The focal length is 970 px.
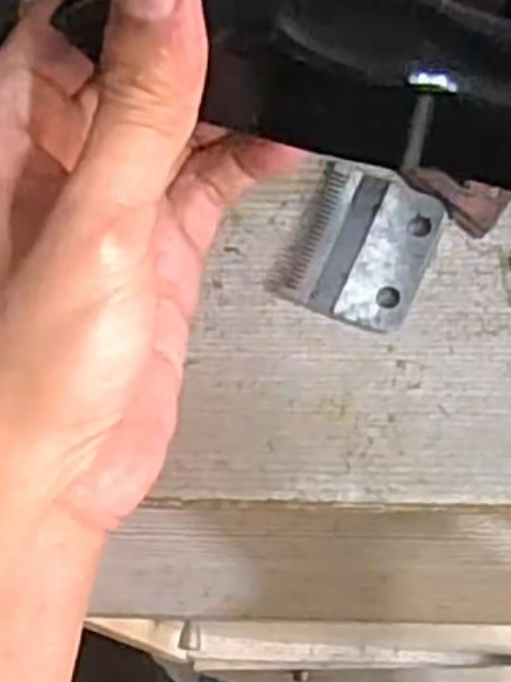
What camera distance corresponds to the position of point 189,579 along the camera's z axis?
542 mm

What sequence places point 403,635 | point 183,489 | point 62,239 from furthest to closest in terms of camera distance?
point 403,635
point 183,489
point 62,239

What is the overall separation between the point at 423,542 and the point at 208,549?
0.12 metres

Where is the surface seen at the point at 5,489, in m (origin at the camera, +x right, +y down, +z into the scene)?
(-0.058, 0.035, 0.230)

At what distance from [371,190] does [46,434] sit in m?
0.13

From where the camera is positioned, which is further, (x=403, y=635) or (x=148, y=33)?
(x=403, y=635)

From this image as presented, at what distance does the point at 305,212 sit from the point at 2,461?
0.13 m

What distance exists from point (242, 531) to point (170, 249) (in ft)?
0.97

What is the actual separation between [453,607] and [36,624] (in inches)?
12.58

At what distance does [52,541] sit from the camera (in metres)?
0.25

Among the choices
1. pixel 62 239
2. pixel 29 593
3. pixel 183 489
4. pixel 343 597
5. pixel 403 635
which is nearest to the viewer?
pixel 62 239

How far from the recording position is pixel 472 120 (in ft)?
0.83

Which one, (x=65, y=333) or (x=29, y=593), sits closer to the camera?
(x=65, y=333)

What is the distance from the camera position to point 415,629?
765 millimetres

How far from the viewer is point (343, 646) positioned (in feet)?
2.56

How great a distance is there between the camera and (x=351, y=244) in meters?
0.30

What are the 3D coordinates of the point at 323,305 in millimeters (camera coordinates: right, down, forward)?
(20, -10, 295)

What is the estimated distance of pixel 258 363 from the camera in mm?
293

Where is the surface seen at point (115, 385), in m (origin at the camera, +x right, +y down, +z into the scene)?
(-0.032, 0.011, 0.231)

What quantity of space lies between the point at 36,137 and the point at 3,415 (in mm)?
71

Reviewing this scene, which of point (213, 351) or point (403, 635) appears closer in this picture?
point (213, 351)

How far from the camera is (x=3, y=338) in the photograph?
22.6 centimetres

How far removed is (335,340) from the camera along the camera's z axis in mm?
293
